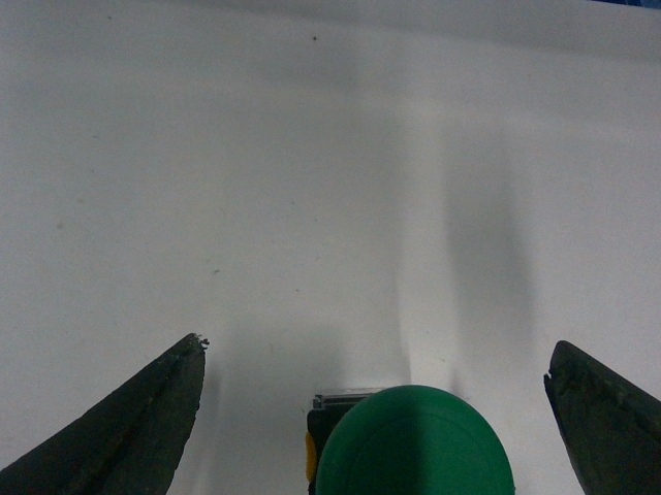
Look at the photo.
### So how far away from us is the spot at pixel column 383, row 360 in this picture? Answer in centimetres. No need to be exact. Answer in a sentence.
Seen from the camera, the spot at pixel column 383, row 360 lies at a depth of 15 centimetres.

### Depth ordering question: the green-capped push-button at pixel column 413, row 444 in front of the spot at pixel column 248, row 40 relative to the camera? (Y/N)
Y.

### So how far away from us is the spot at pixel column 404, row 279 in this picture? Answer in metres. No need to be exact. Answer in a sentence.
In this image, the depth of the spot at pixel column 404, row 279 is roughly 0.17 metres.

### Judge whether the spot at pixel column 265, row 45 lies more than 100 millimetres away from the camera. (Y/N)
Y.

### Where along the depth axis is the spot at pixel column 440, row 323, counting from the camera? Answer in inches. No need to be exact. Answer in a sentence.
From the lens, the spot at pixel column 440, row 323 is about 6 inches away.

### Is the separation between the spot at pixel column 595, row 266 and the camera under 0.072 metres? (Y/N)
N.

